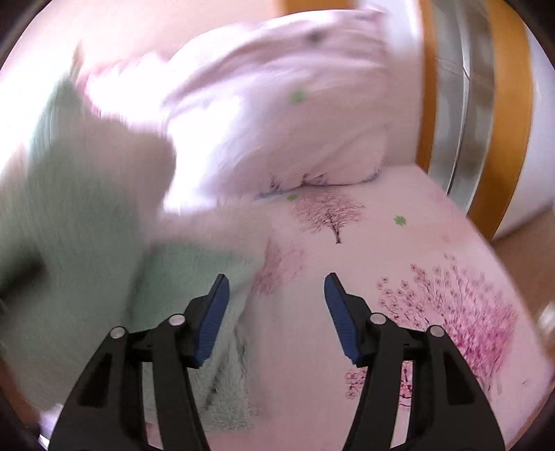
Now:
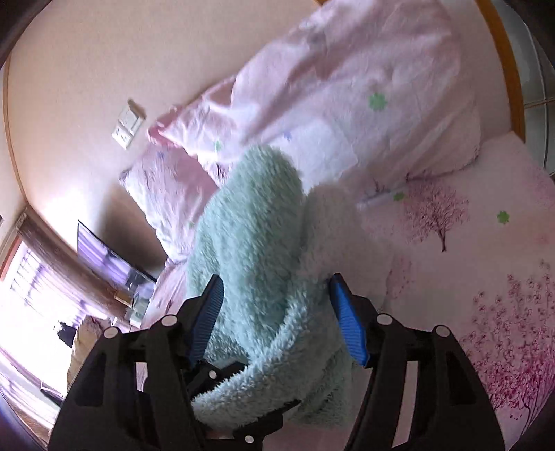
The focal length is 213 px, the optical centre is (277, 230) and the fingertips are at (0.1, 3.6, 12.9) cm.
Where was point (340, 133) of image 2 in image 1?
[253, 115]
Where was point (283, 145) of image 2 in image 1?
[199, 113]
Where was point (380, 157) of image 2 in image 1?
[282, 149]
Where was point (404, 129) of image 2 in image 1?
[313, 128]
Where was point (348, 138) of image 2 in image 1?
[258, 123]
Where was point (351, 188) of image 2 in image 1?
[246, 175]
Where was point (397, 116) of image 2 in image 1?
[310, 115]
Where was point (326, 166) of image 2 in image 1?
[231, 145]
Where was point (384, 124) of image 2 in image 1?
[296, 118]
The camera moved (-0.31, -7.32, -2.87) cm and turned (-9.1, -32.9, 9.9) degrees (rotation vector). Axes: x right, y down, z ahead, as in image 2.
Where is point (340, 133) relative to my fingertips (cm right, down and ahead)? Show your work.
In image 1: (253, 115)
Lens distortion: significant, but it mostly cancels in the depth
Corrected for the turn = (253, 115) rotated by (9.1, 32.9, -9.9) degrees = (359, 49)
Disparity in y = 49 − 133 = -84 px
Pixels from centre = 49 − 230 = -181 px
Depth = (focal length × move down − pixels from centre × move ahead) ÷ disparity = (213 × (-7.32) − (-181) × (-2.87)) ÷ (-84) = (-1559.16 − 519.47) ÷ (-84) = -2078.63 ÷ (-84) = 24.7 cm
Right of the camera ≈ 8.2 cm
Down from the camera ≈ -12.6 cm
Offset = (right, down, depth) − fingertips = (8.2, -12.6, 24.7) − (0.1, 3.6, 12.9) = (8.1, -16.2, 11.8) cm
Between the fingers? no
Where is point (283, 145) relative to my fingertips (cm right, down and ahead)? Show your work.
In image 1: (199, 113)
Lens distortion: too large to triangulate
Estimated depth ≈ 29.9 cm
Right of the camera ≈ 1.0 cm
Down from the camera ≈ -12.7 cm
Offset = (right, down, depth) − fingertips = (1.0, -12.7, 29.9) − (0.1, 3.6, 12.9) = (0.9, -16.3, 17.0) cm
Between the fingers? no
